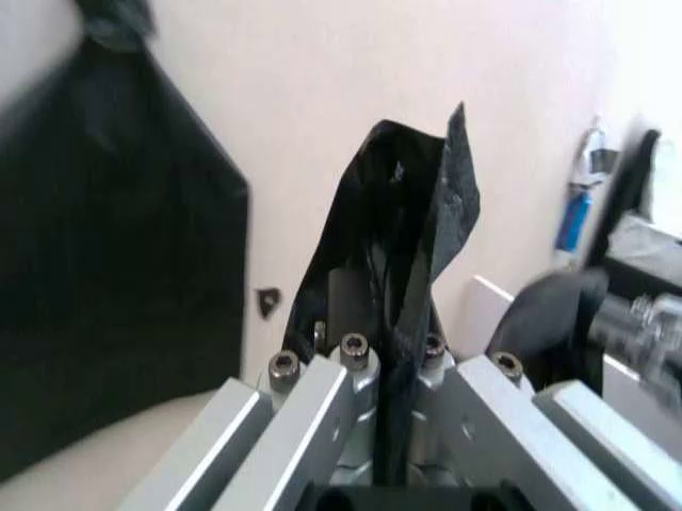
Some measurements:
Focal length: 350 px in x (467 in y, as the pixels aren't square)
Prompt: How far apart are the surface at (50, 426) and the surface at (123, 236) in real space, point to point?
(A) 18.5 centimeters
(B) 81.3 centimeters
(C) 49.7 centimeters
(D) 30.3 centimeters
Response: (A) 18.5 centimeters

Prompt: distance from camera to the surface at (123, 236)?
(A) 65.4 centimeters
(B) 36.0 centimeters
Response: (B) 36.0 centimeters

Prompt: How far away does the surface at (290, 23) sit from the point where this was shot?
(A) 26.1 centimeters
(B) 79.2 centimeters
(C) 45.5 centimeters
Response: (C) 45.5 centimeters

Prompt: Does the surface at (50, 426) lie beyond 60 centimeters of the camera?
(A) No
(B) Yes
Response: (A) No

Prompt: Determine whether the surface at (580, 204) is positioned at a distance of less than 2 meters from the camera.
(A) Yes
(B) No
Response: (A) Yes

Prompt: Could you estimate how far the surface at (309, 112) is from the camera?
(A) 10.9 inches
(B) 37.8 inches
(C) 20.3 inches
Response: (C) 20.3 inches

